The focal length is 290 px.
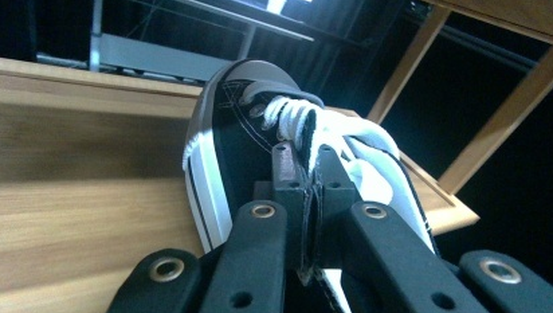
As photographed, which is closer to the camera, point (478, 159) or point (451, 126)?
point (478, 159)

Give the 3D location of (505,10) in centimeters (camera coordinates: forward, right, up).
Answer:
(27.1, 21.3, 13.6)

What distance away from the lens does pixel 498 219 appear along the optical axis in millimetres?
746

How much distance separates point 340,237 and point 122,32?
6.101 feet

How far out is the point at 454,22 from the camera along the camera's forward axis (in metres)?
1.112

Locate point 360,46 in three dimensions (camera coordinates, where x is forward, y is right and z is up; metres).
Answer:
(1.396, 0.402, 0.528)

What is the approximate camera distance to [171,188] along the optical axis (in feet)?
0.615

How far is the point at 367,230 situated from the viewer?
6.6 cm

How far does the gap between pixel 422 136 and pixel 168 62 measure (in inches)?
58.41

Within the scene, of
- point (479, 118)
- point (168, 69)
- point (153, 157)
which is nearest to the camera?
point (153, 157)

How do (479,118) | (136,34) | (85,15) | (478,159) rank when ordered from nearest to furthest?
(478,159) < (479,118) < (85,15) < (136,34)

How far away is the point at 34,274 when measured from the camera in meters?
0.118

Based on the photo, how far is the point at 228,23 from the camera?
1726 millimetres

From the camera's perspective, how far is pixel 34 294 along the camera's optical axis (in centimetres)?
11.3

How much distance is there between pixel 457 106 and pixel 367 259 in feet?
4.144

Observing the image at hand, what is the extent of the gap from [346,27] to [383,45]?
0.643ft

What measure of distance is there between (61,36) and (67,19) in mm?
102

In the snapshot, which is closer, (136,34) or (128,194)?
(128,194)

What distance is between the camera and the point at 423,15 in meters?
1.243

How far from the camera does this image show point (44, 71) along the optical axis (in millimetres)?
231

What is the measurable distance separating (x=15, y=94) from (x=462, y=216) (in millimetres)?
413

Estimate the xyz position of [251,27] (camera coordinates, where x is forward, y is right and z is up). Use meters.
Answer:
(1.645, -0.141, 0.731)

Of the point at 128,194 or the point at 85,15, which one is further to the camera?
the point at 85,15
